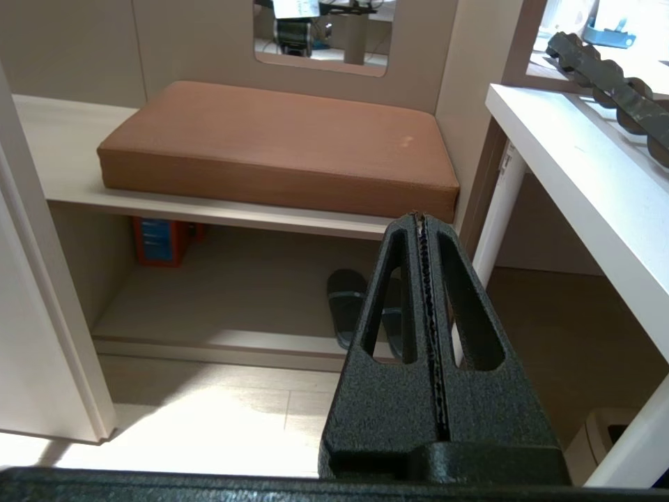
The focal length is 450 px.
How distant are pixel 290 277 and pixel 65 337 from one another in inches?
22.41

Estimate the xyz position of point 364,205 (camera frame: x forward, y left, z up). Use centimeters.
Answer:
(86.2, -5.9, 8.7)

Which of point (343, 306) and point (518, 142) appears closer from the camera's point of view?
point (518, 142)

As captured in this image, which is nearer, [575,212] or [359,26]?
[575,212]

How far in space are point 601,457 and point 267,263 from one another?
0.893 metres

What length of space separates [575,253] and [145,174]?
126.1 cm

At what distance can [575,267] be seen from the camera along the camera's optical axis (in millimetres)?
1403

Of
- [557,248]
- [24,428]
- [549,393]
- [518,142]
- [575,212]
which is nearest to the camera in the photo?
[575,212]

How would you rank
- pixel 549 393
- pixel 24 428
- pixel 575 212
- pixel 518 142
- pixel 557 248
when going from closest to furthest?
pixel 575 212, pixel 518 142, pixel 24 428, pixel 549 393, pixel 557 248

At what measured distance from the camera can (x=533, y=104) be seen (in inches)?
23.66

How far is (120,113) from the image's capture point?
45.21 inches

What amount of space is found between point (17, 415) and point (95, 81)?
78.8cm

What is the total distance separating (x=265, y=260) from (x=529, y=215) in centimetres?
79.5

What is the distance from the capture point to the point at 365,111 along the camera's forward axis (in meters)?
1.091

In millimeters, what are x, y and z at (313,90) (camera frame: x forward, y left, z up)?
(1158, 51, 408)

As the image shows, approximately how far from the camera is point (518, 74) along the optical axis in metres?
0.655

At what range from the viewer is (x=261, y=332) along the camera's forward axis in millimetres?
1072

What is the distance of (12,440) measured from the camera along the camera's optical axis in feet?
2.949

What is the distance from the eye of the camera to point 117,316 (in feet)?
3.573

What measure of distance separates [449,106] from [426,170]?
0.241 meters

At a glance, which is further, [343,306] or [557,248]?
[557,248]

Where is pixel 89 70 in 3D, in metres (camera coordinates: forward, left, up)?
(1.158, 0.601, 0.444)

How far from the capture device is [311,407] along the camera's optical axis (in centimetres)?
98.4
